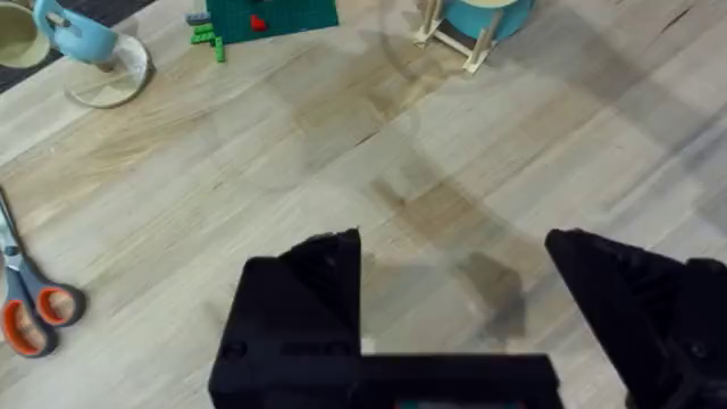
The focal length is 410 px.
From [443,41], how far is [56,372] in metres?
0.556

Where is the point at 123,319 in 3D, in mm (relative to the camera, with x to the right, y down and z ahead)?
(-249, 117, 435)

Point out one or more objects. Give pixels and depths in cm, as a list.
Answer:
- saucer (123, 80): 49.5 cm

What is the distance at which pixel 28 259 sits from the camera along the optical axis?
1.481 feet

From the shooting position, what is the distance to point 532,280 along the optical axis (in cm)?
43.2

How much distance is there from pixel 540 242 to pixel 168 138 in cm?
43.4

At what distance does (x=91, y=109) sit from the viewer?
1.625 ft

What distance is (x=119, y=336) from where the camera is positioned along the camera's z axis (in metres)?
0.430

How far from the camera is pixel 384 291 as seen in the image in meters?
0.433

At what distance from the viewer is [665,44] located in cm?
49.3

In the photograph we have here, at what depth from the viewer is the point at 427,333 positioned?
1.383ft

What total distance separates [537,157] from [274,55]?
0.333 meters

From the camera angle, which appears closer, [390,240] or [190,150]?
[390,240]

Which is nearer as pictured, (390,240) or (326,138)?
(390,240)

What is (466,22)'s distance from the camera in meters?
0.483

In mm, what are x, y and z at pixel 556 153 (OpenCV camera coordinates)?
(219, -61, 462)

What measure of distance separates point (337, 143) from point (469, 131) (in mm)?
152
